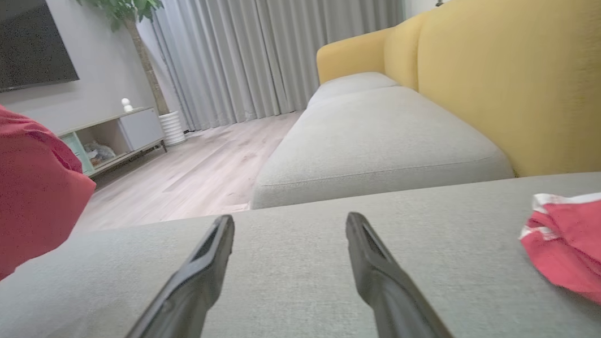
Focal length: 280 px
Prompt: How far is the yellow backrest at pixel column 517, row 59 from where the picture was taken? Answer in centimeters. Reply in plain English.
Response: From where the picture was taken, the yellow backrest at pixel column 517, row 59 is about 56.9 cm away.

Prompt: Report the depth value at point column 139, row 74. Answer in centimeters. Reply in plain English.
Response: The range from the camera to point column 139, row 74 is 316.3 cm.

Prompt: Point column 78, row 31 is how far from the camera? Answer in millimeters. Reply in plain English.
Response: Point column 78, row 31 lies at roughly 2522 mm from the camera.

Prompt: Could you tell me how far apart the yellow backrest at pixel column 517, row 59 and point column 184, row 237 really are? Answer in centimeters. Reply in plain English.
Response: The distance of the yellow backrest at pixel column 517, row 59 from point column 184, row 237 is about 68.7 cm.

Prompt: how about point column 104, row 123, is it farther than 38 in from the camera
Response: yes

